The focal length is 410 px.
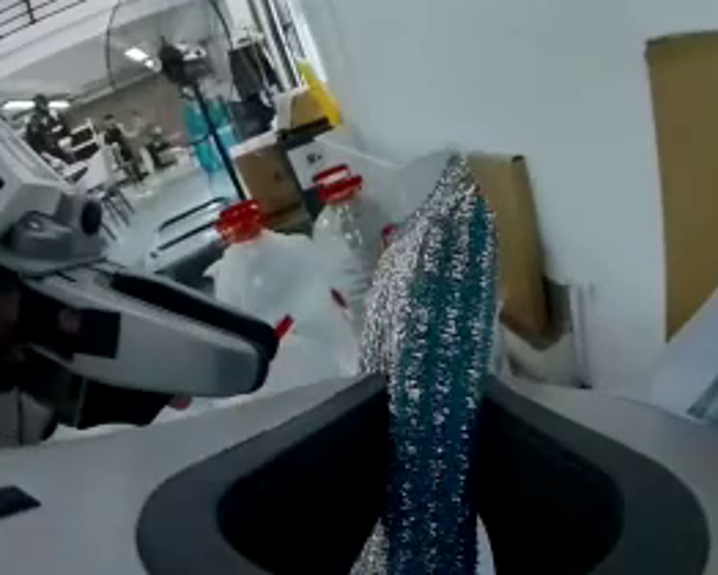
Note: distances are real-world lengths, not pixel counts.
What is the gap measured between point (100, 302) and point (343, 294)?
916 millimetres

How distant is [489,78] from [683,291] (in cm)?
57.7

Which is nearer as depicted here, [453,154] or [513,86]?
[513,86]

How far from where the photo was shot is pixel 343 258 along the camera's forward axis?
3.208 feet

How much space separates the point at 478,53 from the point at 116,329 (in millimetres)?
856

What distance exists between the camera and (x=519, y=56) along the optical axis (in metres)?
0.652

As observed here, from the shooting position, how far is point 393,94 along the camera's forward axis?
1.263m

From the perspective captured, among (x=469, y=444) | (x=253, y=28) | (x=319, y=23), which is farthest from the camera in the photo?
(x=253, y=28)

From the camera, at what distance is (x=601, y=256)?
740 mm

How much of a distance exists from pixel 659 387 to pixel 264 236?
0.866 metres

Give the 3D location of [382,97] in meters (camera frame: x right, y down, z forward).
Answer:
(0.066, -0.663, 1.359)

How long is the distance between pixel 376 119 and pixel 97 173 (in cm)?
304.6

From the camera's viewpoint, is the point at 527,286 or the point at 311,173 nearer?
the point at 527,286

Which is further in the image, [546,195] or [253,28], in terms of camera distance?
[253,28]

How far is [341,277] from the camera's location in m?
1.048

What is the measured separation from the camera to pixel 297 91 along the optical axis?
2246 millimetres

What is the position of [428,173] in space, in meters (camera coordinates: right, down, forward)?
(0.166, -0.272, 0.973)

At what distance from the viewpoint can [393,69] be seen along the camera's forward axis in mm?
1172

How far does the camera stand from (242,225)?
97.5 centimetres

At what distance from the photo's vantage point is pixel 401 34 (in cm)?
102.0

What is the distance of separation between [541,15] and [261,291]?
0.810 metres

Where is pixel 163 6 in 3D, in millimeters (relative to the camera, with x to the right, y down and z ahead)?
(-2662, -3326, 4381)

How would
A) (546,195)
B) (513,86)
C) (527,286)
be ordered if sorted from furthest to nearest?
1. (527,286)
2. (546,195)
3. (513,86)
